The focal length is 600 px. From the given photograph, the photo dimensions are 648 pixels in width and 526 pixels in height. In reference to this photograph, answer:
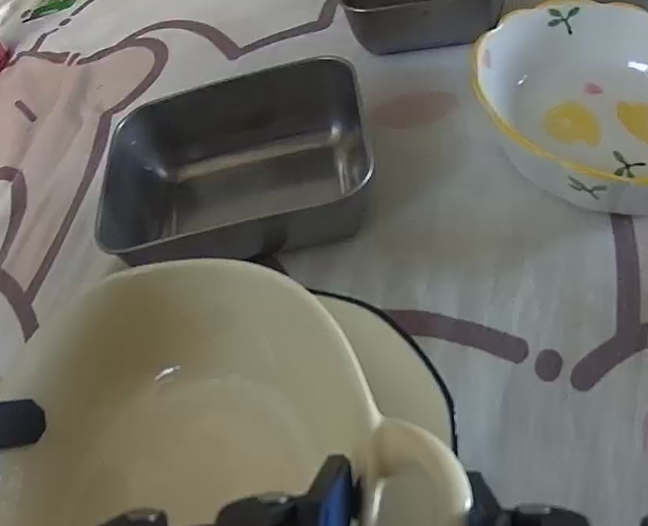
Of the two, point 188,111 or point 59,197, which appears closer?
point 188,111

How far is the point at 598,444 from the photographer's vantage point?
215 mm

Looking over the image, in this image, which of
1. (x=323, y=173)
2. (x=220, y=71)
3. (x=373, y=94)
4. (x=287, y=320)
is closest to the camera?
(x=287, y=320)

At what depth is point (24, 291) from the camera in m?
0.331

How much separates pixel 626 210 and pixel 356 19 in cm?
19.2

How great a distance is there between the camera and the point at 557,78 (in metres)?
0.320

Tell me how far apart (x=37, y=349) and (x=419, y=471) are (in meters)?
0.146

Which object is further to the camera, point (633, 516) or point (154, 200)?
point (154, 200)

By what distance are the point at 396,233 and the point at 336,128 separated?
78mm

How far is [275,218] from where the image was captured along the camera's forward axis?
0.262 meters

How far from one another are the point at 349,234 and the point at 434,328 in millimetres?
64

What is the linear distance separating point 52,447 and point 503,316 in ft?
0.636

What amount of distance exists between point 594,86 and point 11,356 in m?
0.368

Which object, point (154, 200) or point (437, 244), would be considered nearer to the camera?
point (437, 244)

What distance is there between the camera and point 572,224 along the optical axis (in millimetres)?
275

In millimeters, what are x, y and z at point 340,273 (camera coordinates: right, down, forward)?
(8, 5, 286)

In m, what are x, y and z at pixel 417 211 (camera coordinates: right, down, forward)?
(0.046, -0.026, 0.297)

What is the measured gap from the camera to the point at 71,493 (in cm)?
19.1

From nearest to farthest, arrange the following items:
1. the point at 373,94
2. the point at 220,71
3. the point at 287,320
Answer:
the point at 287,320
the point at 373,94
the point at 220,71

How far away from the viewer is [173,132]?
1.100 feet

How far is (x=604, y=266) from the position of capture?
0.848 feet

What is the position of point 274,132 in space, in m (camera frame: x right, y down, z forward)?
(-0.030, -0.075, 0.340)

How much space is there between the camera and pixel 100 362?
20.1 centimetres
